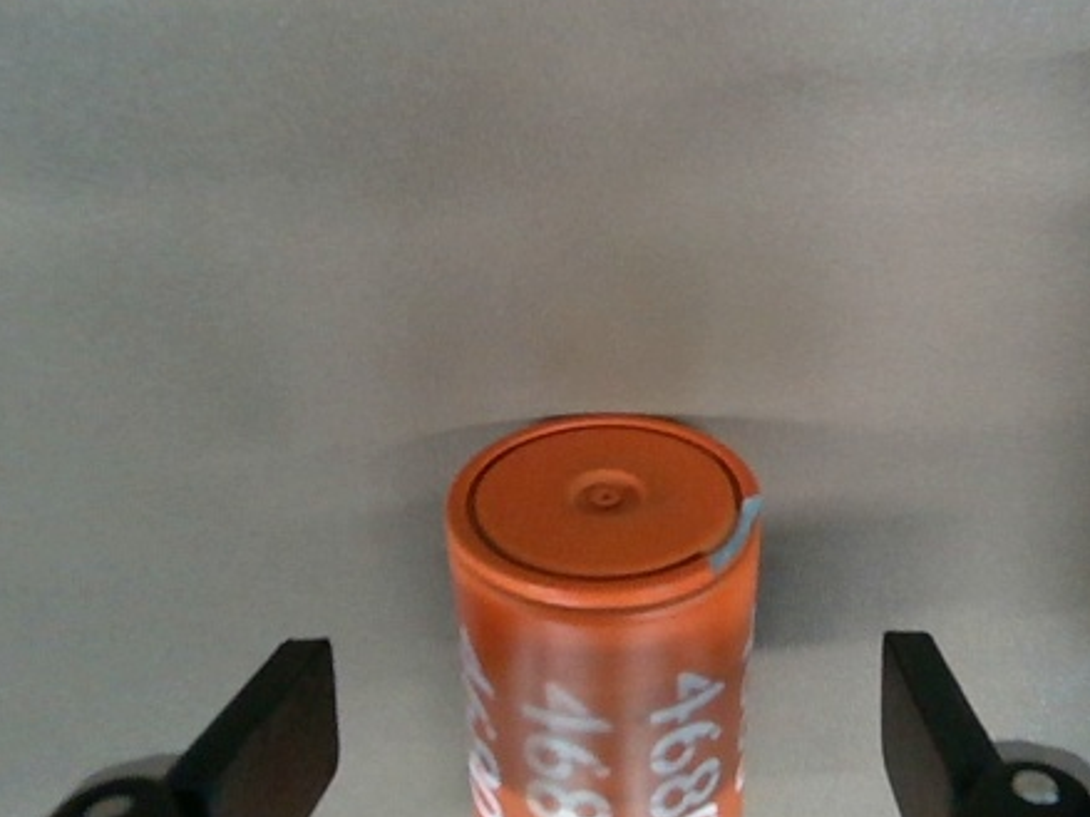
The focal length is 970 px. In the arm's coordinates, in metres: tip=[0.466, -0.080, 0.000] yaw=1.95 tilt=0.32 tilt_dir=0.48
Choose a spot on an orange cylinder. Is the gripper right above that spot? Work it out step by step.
Orange cylinder: pixel (602, 532)
Going straight down, the gripper lands at: (613, 660)
Error right in the image ≈ 0.001 m
Error up in the image ≈ 0.040 m
Image right, in the arm's axes = (cos(yaw), sin(yaw)) = (cos(1.95), sin(1.95)) = (-0.370, 0.929)
Image up, in the arm's axes = (-sin(yaw), cos(yaw)) = (-0.929, -0.370)
Move = error right × image right + error up × image up = 0.001 × (-0.370, 0.929) + 0.040 × (-0.929, -0.370) = (-0.038, -0.014) m
New position = tip + move = (0.466, -0.080) + (-0.038, -0.014) = (0.428, -0.094) m
Distance to move = √((-0.038)² + (-0.014)²) = 0.040 m
Lined up (within 0.02 m)? 0.040 ≥ 0.02, so no
